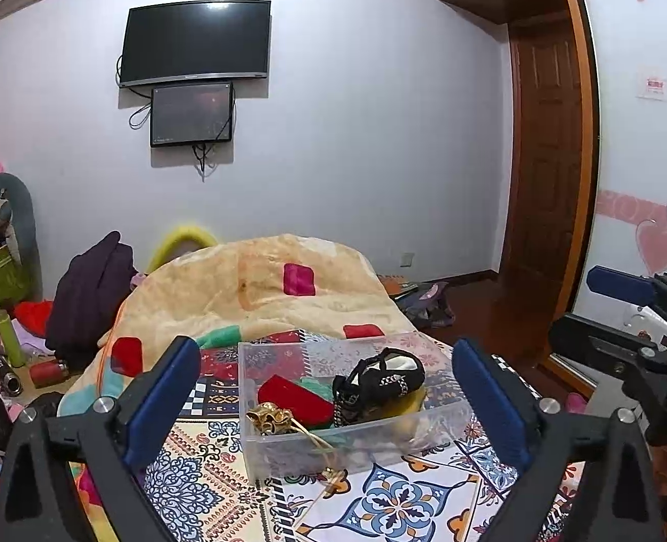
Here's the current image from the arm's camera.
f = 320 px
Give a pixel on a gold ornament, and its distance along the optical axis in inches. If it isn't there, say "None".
(270, 419), 9.9 in
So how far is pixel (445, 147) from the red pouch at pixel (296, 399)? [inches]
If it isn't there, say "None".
75.3 in.
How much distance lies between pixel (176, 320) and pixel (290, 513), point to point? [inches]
22.0 in.
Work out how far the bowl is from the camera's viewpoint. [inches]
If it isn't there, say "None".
None
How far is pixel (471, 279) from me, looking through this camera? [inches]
88.8 in.
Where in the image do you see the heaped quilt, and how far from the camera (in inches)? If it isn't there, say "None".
(276, 299), 29.3 in
